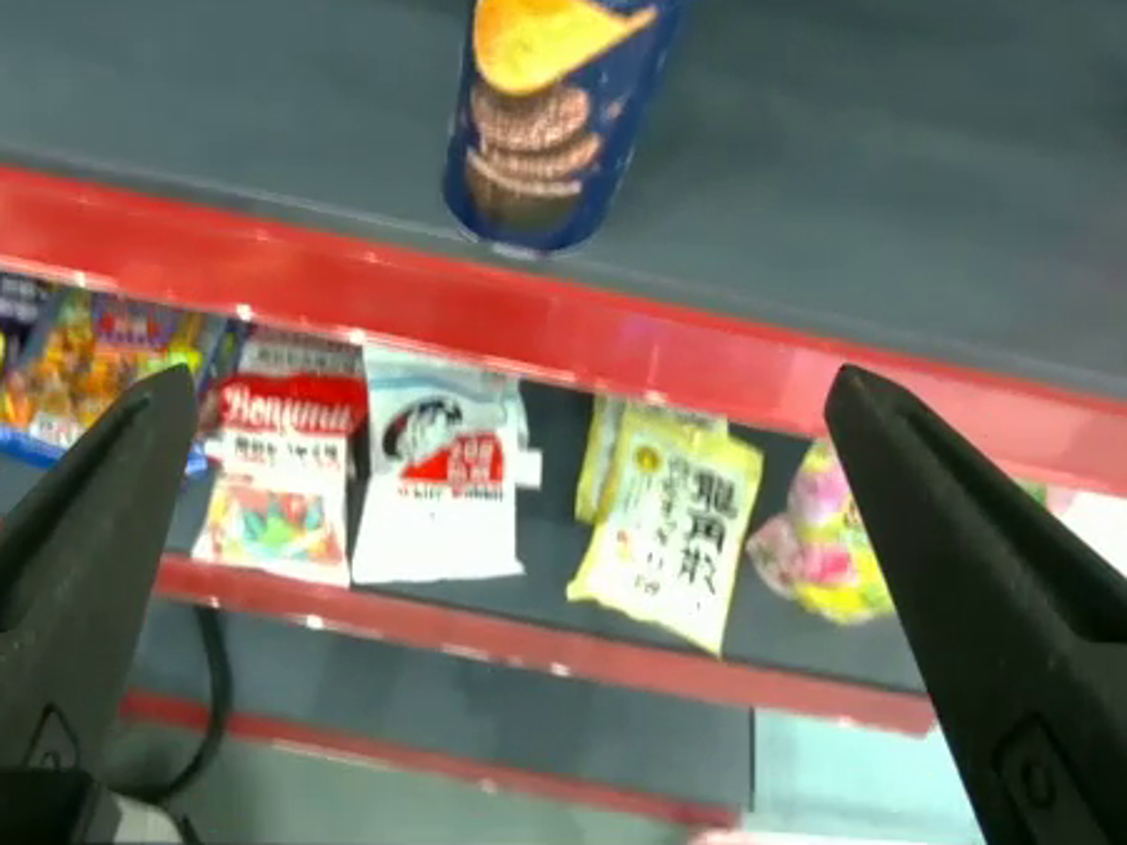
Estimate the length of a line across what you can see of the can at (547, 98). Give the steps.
Physical span ~ 5.8 cm
Edge pixels: (459, 81), (641, 118)
Span in the image = sqrt((641 - 459)**2 + (118 - 81)**2) = 186 px
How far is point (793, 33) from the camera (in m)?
0.417
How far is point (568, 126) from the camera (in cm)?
25.2
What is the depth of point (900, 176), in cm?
37.0
